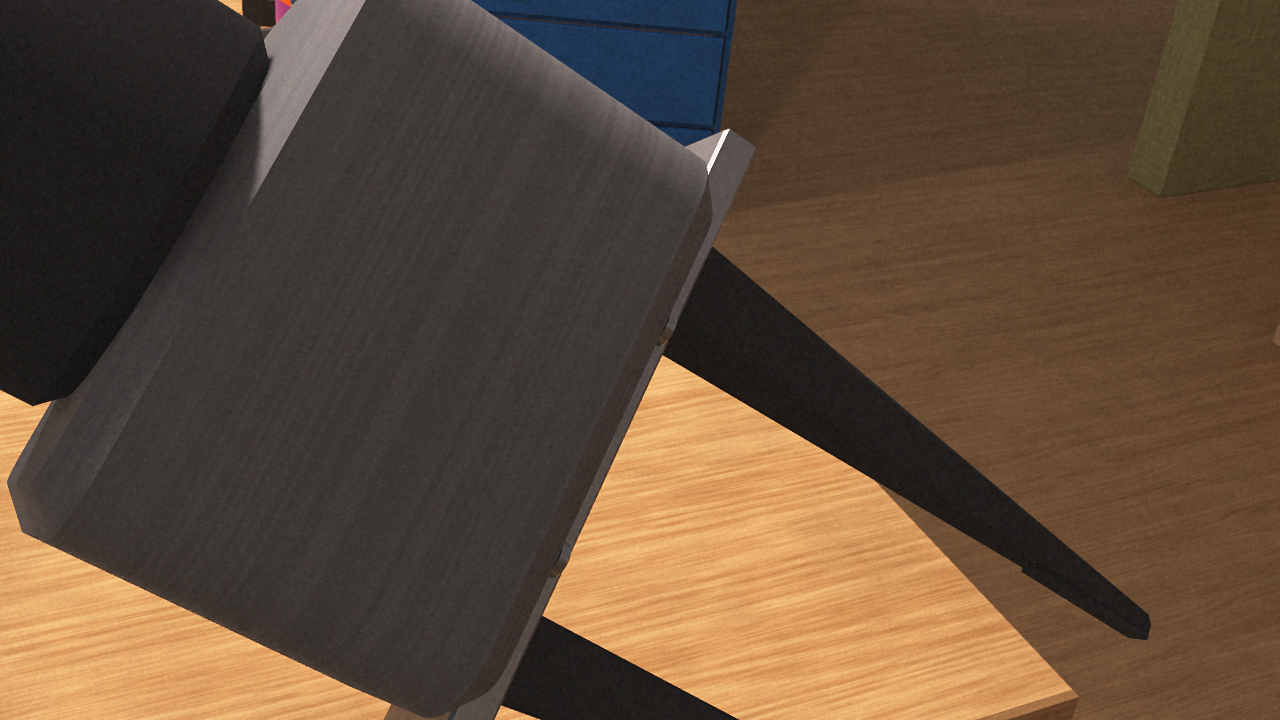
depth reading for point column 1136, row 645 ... 184 cm
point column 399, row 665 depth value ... 18 cm
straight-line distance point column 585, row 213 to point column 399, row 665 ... 6 cm
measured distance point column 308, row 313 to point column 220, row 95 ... 3 cm
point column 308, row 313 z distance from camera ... 17 cm
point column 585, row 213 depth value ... 19 cm
